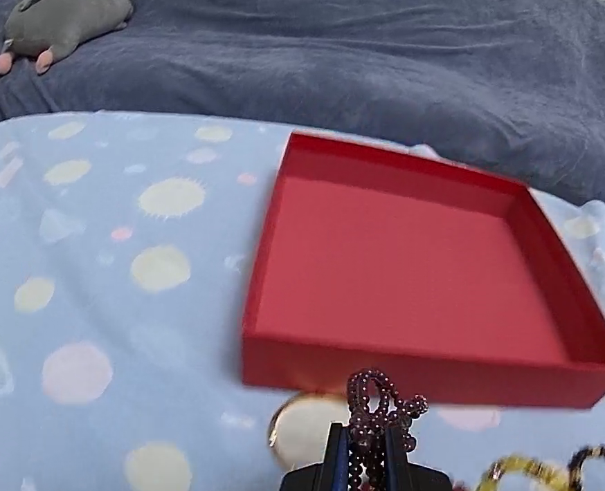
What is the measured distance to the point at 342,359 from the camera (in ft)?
0.66

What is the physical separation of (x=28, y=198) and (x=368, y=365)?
1.126 ft

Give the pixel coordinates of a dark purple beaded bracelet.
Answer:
(375, 410)

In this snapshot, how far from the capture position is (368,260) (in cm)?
32.6

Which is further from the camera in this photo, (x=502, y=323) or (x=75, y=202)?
(x=75, y=202)

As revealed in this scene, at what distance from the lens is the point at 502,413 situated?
8.90 inches

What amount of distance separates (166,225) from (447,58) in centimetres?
106.0

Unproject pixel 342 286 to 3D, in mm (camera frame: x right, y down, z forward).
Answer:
(28, 29, 298)

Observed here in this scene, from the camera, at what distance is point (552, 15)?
1.14 meters

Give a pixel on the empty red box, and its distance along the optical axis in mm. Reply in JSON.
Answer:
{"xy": [406, 282], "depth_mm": 313}

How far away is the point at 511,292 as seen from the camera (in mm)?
320

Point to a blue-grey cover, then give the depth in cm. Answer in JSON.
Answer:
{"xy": [364, 26], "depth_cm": 111.1}

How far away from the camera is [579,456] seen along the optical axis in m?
0.20

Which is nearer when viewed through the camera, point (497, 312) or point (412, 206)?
point (497, 312)

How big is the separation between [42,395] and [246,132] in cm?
36.6

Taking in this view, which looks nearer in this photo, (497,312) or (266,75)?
(497,312)

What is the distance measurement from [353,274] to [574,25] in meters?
1.50

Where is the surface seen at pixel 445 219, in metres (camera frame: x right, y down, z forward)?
(0.134, -0.027, 0.389)

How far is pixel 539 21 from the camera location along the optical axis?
1125 millimetres

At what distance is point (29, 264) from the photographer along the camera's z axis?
281 mm

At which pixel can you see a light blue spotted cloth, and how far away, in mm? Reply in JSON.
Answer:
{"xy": [53, 303], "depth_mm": 255}
